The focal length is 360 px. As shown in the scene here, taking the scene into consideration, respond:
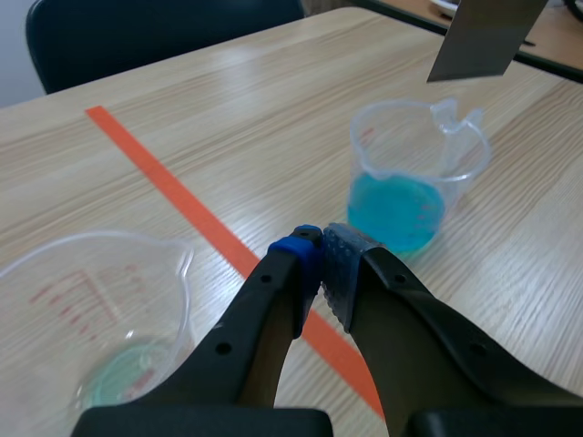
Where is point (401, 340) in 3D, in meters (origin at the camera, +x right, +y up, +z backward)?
(0.024, -0.025, -0.079)

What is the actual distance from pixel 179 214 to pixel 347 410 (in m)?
0.204

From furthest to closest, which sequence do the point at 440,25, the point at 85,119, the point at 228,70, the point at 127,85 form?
the point at 440,25 > the point at 228,70 > the point at 127,85 > the point at 85,119

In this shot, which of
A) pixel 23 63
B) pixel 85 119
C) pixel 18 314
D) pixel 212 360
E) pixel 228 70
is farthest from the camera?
pixel 23 63

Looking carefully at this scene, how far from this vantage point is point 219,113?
0.421m

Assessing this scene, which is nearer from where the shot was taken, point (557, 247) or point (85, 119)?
point (557, 247)

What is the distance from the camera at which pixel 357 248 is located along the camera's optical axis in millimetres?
99

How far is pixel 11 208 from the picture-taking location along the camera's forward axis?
311 mm

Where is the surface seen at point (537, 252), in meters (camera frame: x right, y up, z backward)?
(0.199, -0.022, -0.289)

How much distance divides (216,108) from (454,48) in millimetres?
309

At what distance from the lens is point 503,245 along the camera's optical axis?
0.294 meters

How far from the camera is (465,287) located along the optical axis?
0.267 meters

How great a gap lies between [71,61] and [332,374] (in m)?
0.514

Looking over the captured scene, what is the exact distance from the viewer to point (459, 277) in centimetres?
27.3

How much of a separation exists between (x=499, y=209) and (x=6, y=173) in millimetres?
464

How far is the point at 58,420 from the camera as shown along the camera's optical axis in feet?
0.664

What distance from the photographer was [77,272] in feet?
0.617

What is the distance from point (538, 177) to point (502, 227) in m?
0.092

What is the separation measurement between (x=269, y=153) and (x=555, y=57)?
49.7 centimetres

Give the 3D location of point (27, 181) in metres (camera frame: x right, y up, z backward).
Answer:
(-0.252, 0.042, -0.335)

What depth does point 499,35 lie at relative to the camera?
170 millimetres

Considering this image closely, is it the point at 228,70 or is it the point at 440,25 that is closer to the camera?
the point at 228,70

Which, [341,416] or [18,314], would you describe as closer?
[18,314]
